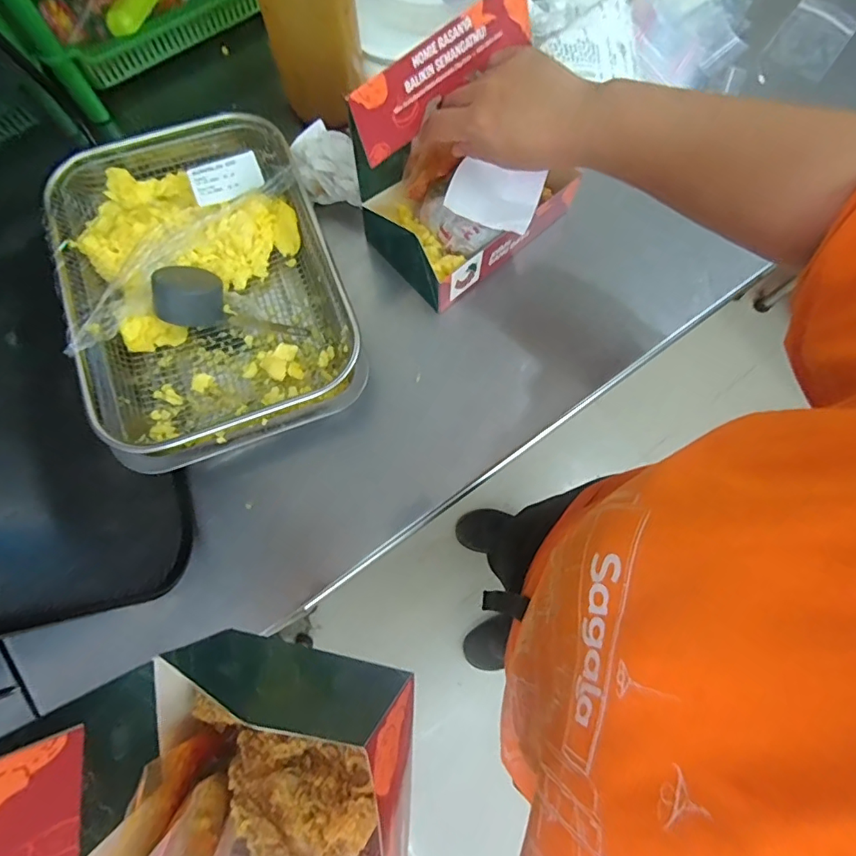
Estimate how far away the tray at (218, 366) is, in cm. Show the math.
Edges: (134, 136), (225, 458)
Physical size ~ 29.8 cm
Apparent size = sqrt((225 - 134)**2 + (458 - 136)**2) = 335 px
Focal length ~ 500 px
Distance from the camera = focal length * physical size / apparent size = 500 * 29.8 / 335 = 44.5 cm
